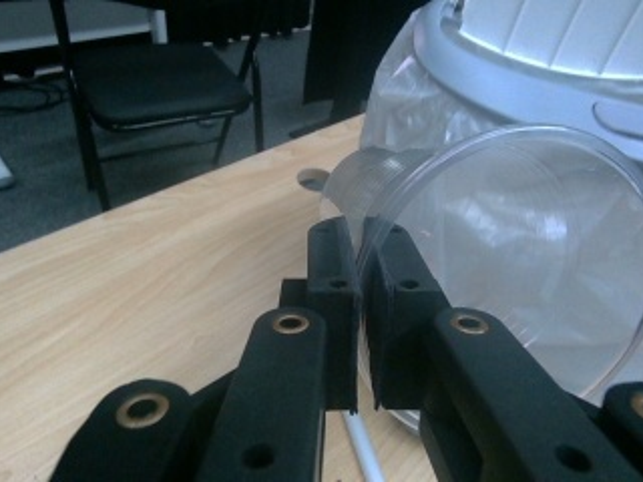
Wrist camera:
Compute the depth of the surface at (340, 95) in camera coordinates. (in millimeters) Reply in plain English. Looks like 1555 millimetres.
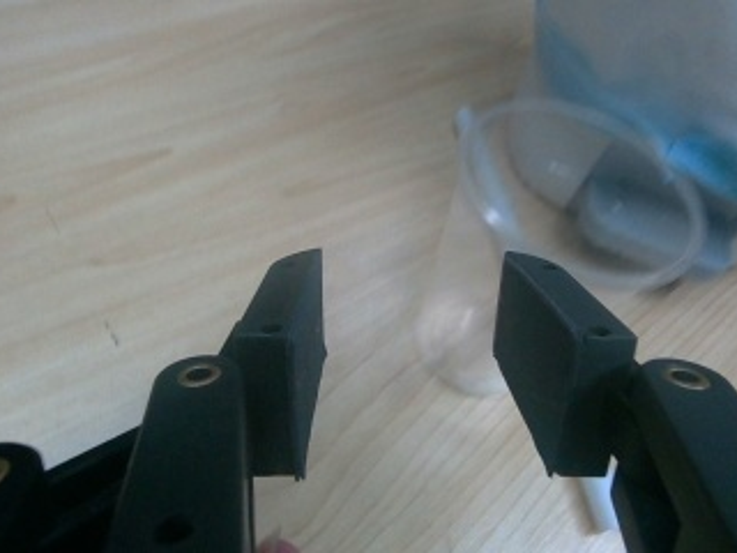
Compute the depth of the surface at (86, 169) in camera coordinates. (in millimeters) Reply in plain English. Looks like 236 millimetres.
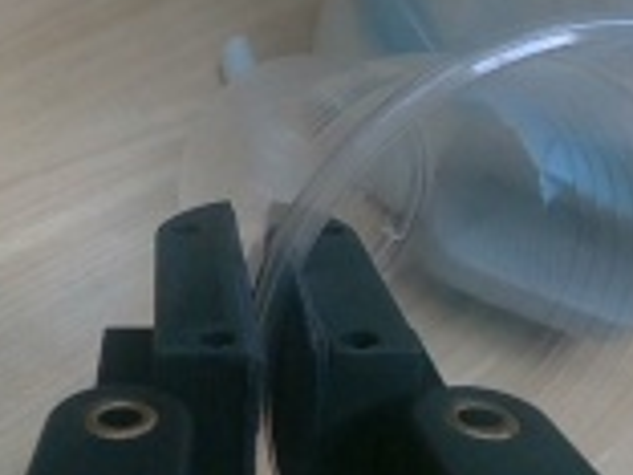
Compute the depth of the surface at (456, 330) in camera coordinates. (in millimeters) Reply in plain English. Looks like 280 millimetres.
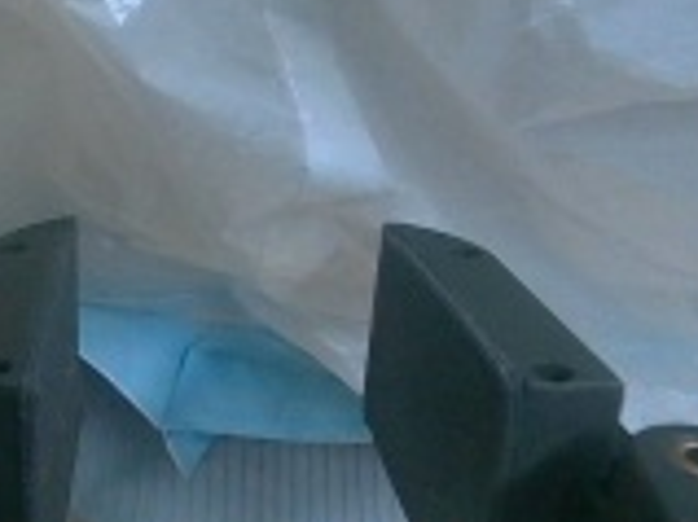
Compute the depth of the grey ribbed pedal at (243, 515) in camera coordinates. (in millimeters) Reply in plain English. Looks like 168 millimetres.
